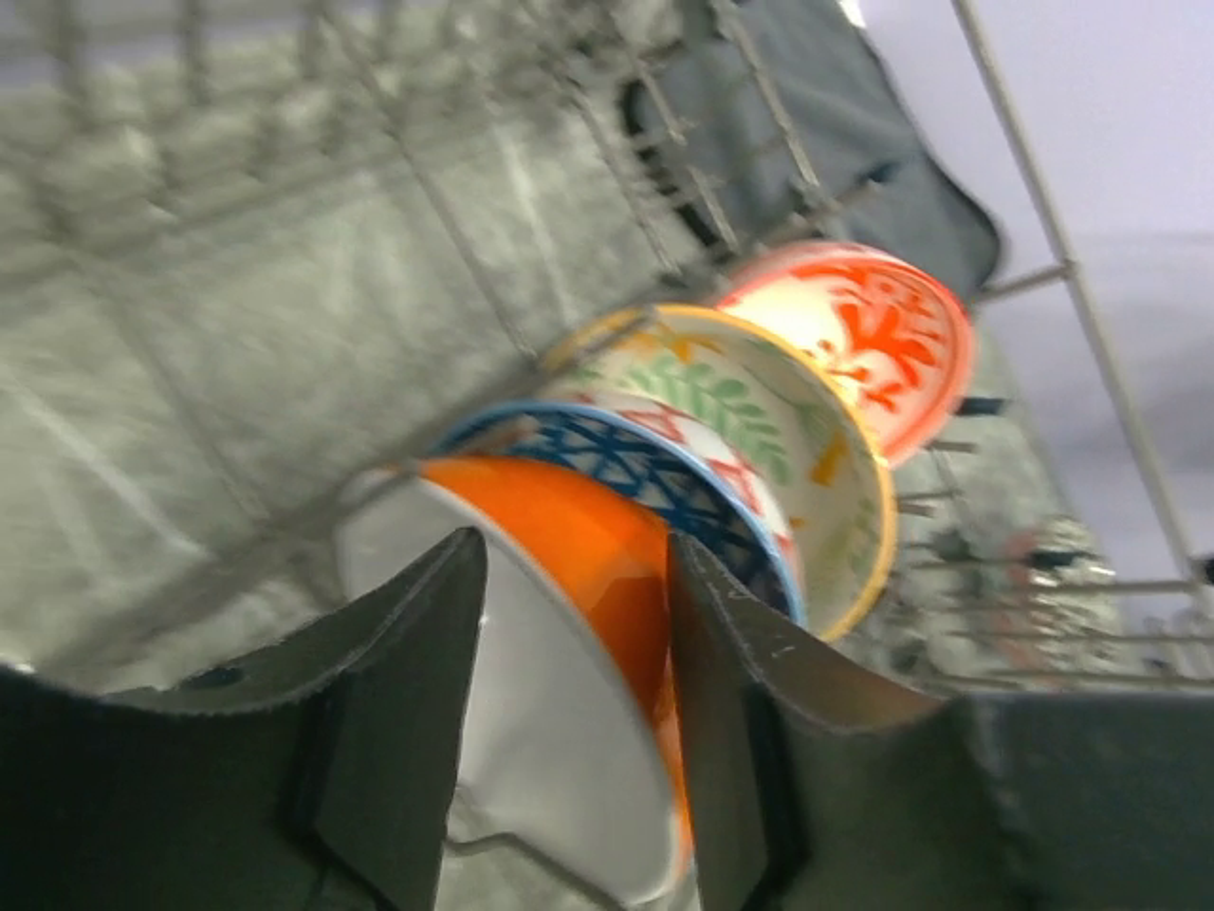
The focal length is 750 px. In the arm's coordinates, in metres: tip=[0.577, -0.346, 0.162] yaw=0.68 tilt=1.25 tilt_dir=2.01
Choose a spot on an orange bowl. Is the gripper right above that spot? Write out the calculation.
Orange bowl: at (600, 545)
Spot straight below the gripper: (574, 548)
Gap right in the image ~ 0.007 m
Gap up in the image ~ 0.002 m
Image right, in the arm's axes = (cos(yaw), sin(yaw)) = (cos(0.68), sin(0.68)) = (0.778, 0.629)
Image up, in the arm's axes = (-sin(yaw), cos(yaw)) = (-0.629, 0.778)
Move = gap right * image right + gap up * image up = 0.007 * (0.778, 0.629) + 0.002 * (-0.629, 0.778) = (0.004, 0.006) m
Target = tip + move = (0.577, -0.346) + (0.004, 0.006) = (0.581, -0.340) m
Distance to move = sqrt(0.004**2 + 0.006**2) = 0.007 m
Lined up (within 0.02 m)? 0.007 < 0.02, so yes
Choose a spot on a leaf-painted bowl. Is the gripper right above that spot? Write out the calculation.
Leaf-painted bowl: at (706, 361)
Spot straight below the gripper: (574, 548)
Gap right in the image ~ 0.068 m
Gap up in the image ~ 0.071 m
Image right, in the arm's axes = (cos(yaw), sin(yaw)) = (cos(0.68), sin(0.68)) = (0.778, 0.629)
Image up, in the arm's axes = (-sin(yaw), cos(yaw)) = (-0.629, 0.778)
Move = gap right * image right + gap up * image up = 0.068 * (0.778, 0.629) + 0.071 * (-0.629, 0.778) = (0.008, 0.098) m
Target = tip + move = (0.577, -0.346) + (0.008, 0.098) = (0.585, -0.248) m
Distance to move = sqrt(0.008**2 + 0.098**2) = 0.098 m
Lined up (within 0.02 m)? 0.098 >= 0.02, so no
